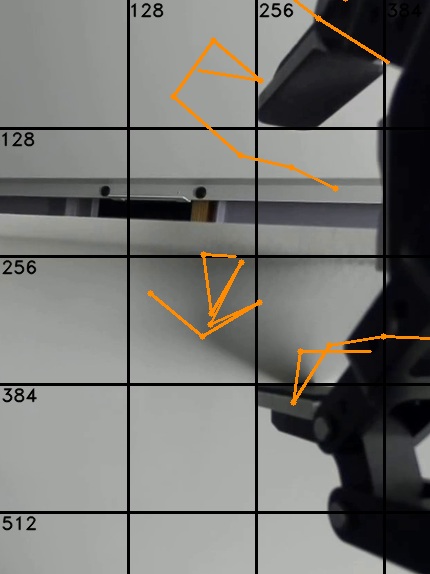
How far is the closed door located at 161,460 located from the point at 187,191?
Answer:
About 13.9 inches apart.
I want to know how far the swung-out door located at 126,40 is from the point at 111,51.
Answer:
Straight line: 1.1 inches.
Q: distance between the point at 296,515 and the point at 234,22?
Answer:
Somewhere around 22.9 inches.
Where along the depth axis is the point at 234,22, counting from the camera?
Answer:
That's 23.9 inches.
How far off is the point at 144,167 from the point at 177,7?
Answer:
Around 7.7 inches.
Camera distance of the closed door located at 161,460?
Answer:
It's 22.7 inches away.
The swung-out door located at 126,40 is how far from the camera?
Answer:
Somewhere near 26.4 inches.
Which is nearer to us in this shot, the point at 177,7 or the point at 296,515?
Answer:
The point at 296,515.
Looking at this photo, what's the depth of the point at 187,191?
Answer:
Close to 25.5 inches.
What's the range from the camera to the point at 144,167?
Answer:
25.5 inches from the camera.
